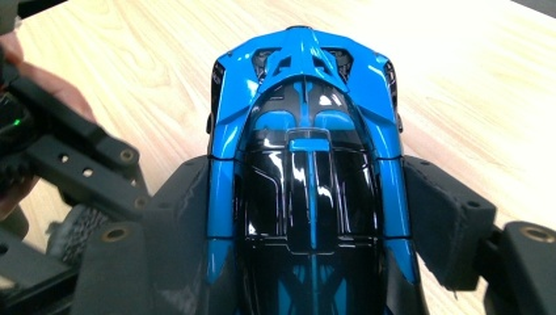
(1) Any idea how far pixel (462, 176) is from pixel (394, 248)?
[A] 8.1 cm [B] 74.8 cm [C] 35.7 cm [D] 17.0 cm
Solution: [D] 17.0 cm
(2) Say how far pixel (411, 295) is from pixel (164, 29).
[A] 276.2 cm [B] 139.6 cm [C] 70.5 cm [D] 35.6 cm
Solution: [D] 35.6 cm
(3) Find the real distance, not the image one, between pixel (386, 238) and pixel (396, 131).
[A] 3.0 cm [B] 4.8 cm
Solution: [A] 3.0 cm
